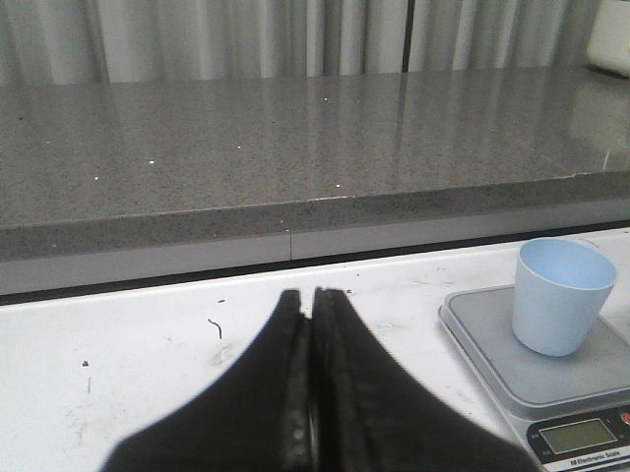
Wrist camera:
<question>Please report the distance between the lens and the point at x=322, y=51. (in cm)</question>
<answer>113.9 centimetres.</answer>
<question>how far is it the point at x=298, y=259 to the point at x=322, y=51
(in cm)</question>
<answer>69.2 centimetres.</answer>
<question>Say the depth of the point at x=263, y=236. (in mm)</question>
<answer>573 millimetres.</answer>
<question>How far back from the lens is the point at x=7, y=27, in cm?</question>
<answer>99.2 centimetres.</answer>
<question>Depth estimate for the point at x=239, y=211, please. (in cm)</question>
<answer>54.7 centimetres.</answer>
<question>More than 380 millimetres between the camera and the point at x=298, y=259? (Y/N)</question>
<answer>Y.</answer>
